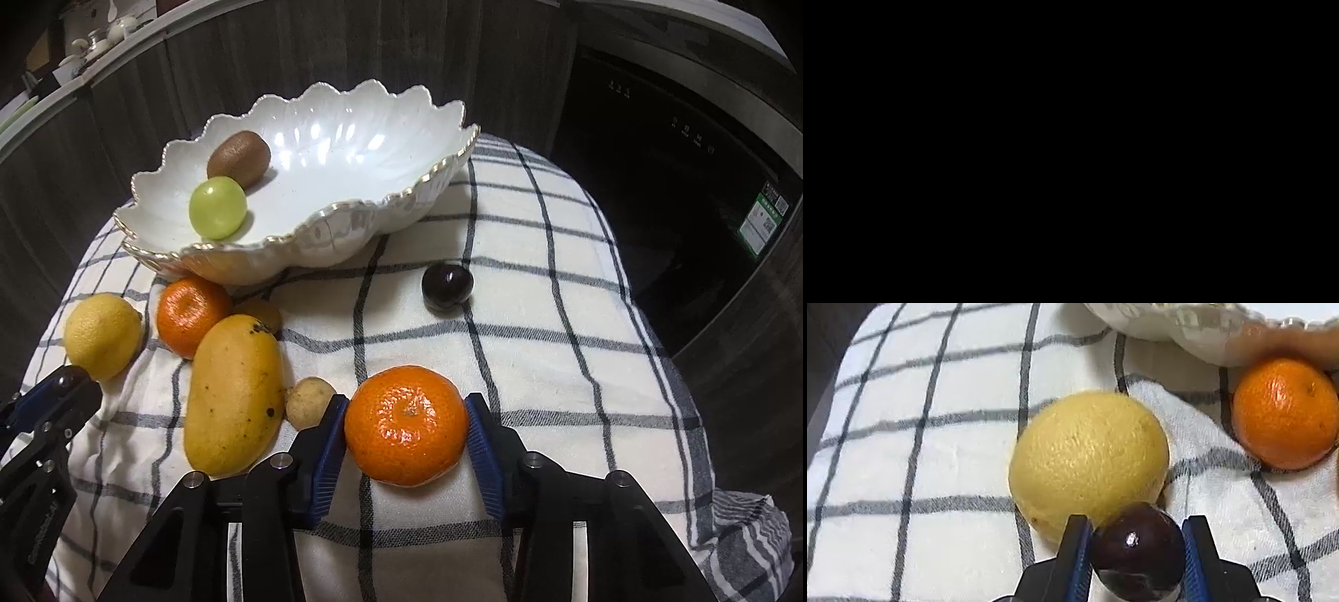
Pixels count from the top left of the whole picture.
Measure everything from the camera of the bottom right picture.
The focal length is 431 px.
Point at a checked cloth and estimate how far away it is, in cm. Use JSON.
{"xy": [918, 504], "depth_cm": 18.5}
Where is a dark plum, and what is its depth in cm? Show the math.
Pixel: (1139, 551)
Edges: (1104, 585), (1180, 527)
Apparent span = √((1180 - 1104)² + (585 - 527)²) = 96 px
Actual span ≈ 2.5 cm
Depth = focal length · actual span / apparent span = 431 · 2.5 / 96 = 11.2 cm
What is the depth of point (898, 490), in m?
0.191
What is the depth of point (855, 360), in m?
0.273
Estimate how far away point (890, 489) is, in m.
0.192
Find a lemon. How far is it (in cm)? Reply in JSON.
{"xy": [1088, 465], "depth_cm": 13.3}
